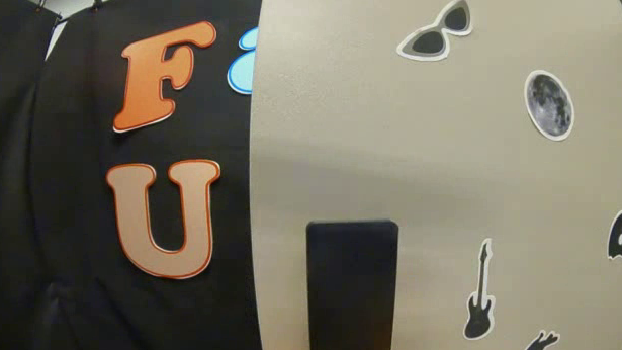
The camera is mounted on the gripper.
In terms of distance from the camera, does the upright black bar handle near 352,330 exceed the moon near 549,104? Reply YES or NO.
NO.
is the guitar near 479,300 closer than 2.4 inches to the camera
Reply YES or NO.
NO.
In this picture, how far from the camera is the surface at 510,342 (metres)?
Approx. 0.137 metres.
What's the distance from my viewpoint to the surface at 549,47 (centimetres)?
Approx. 14.1 centimetres.
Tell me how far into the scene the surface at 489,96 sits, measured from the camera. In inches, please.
Approx. 5.4 inches.
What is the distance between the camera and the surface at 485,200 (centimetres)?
Approx. 13.6 centimetres.
